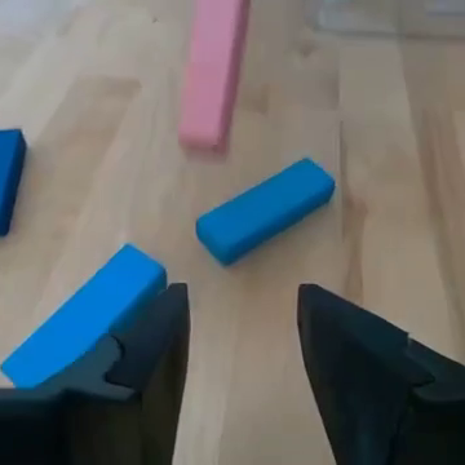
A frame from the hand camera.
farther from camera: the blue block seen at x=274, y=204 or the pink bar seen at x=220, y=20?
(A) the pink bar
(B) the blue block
B
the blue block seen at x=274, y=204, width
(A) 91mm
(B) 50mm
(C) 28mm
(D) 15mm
C
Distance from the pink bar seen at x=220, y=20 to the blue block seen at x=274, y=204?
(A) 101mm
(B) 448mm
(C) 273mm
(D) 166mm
A
